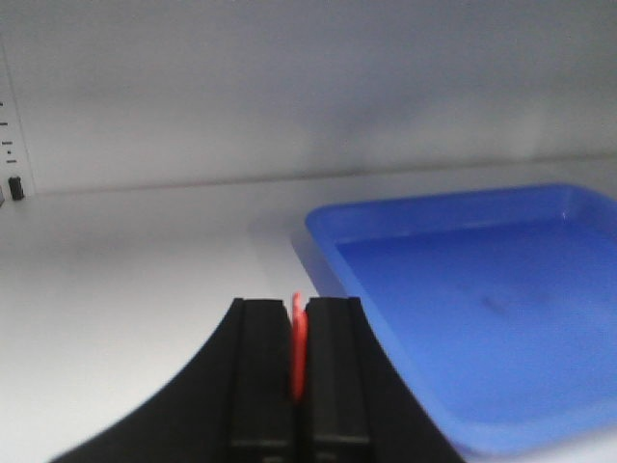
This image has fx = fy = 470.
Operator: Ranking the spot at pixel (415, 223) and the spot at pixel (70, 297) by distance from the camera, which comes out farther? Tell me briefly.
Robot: Farther: the spot at pixel (415, 223)
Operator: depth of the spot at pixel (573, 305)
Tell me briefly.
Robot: Estimated at 374 millimeters.
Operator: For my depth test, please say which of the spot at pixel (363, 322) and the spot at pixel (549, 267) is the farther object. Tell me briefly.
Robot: The spot at pixel (549, 267), I'd say.
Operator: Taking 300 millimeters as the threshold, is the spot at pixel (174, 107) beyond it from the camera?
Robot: yes
